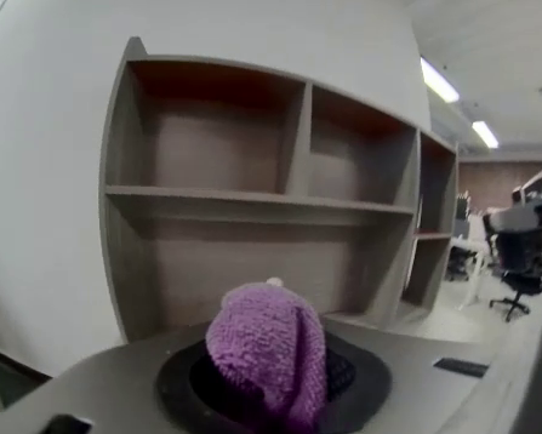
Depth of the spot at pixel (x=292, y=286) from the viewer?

The spot at pixel (x=292, y=286) sits about 0.489 metres away.

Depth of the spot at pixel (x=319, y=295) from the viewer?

The spot at pixel (x=319, y=295) sits about 0.517 metres away.

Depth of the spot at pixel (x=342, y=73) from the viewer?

The spot at pixel (x=342, y=73) sits about 0.470 metres away.

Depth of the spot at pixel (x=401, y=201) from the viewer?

The spot at pixel (x=401, y=201) sits about 0.422 metres away.

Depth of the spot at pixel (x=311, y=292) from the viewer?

The spot at pixel (x=311, y=292) sits about 0.510 metres away.

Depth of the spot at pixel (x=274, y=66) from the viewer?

The spot at pixel (x=274, y=66) sits about 0.401 metres away.

